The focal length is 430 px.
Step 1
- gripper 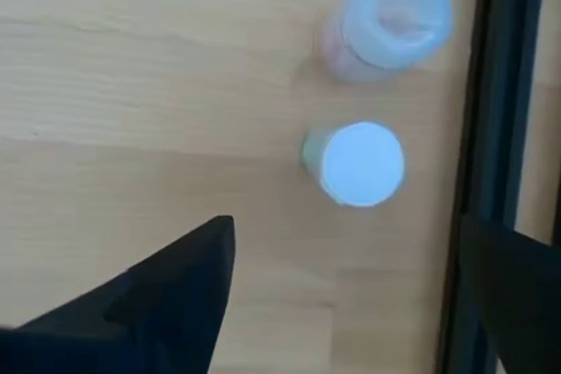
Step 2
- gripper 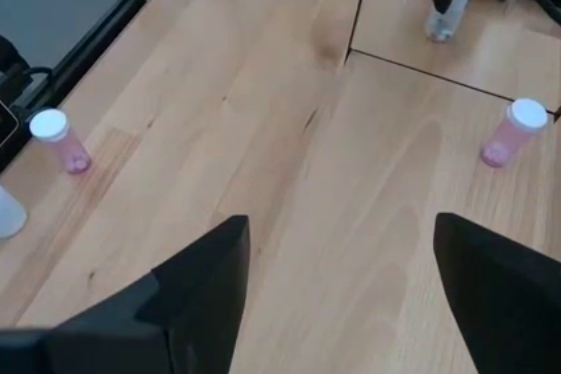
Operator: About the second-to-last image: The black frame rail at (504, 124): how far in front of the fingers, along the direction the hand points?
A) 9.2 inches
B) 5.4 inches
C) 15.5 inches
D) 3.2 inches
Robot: D)
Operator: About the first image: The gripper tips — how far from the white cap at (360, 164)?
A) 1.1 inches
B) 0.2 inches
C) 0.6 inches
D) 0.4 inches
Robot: A)
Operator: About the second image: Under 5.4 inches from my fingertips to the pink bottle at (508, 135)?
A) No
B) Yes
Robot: A)
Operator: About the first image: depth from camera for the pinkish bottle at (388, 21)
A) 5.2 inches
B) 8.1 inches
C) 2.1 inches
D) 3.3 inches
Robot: A)
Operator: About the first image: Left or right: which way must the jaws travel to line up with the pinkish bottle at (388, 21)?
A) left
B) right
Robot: B)
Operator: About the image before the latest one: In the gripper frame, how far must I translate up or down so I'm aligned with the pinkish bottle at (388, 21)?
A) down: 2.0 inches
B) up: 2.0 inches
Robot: B)
